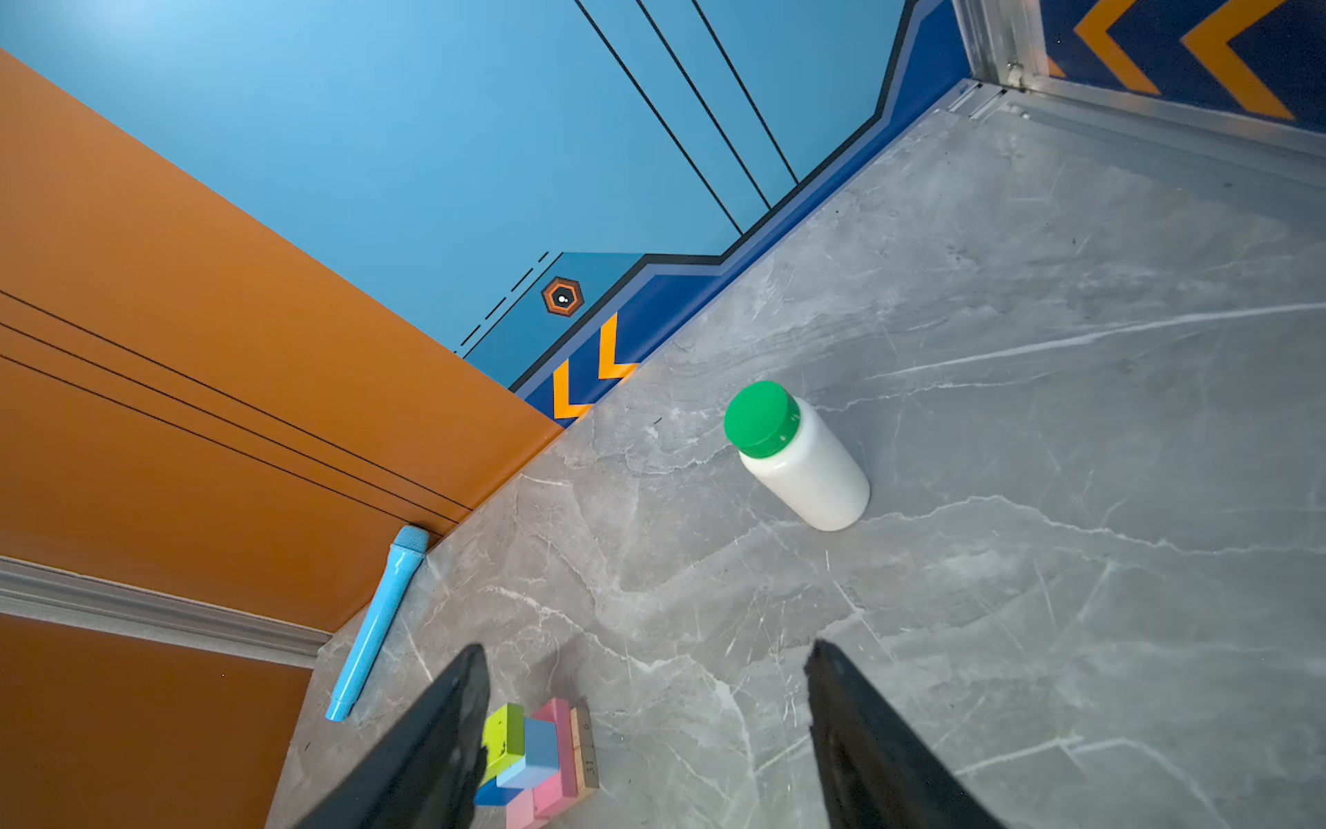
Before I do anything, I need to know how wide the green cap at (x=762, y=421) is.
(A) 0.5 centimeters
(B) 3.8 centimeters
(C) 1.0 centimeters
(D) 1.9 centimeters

(B)

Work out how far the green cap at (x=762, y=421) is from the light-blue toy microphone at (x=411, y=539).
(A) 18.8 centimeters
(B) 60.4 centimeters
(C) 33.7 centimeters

(B)

